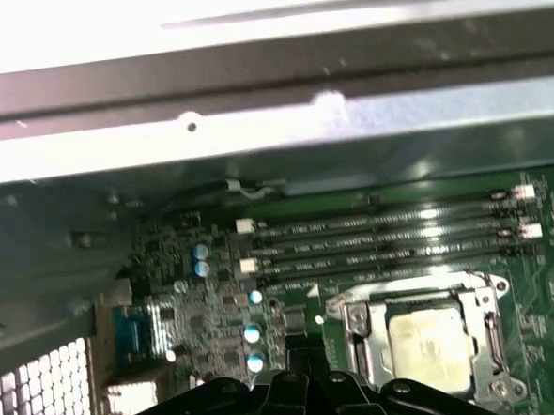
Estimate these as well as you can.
Estimate how far from the lens the cpu cover at pixel <358, 317> is. I need it in centimetres.
Answer:
19.8 centimetres
What is the depth value of point <266, 107>? I need it in centimetres.
Answer:
6.1 centimetres
In this photo, does point <268, 401> lie less than 20 centimetres from the point the shot was taken from? (Y/N)
Answer:
Y
Find the distance between point <537, 304> and the camera. I need it in centimetres.
Answer:
20.1 centimetres
Can you tell how far point <85, 74> is from the camera? I need it in centimetres.
Answer:
6.2 centimetres
For this photo, is point <41, 89> or point <234, 340> closer to the camera?
Answer:
point <41, 89>
Compute the norm of the vector from point <509, 5> to the cpu cover at pixel <358, 317>. I need it in centimetres.
Answer:
16.6 centimetres
I need to know: is point <509, 5> over 8.5 centimetres from the camera? (Y/N)
Answer:
N
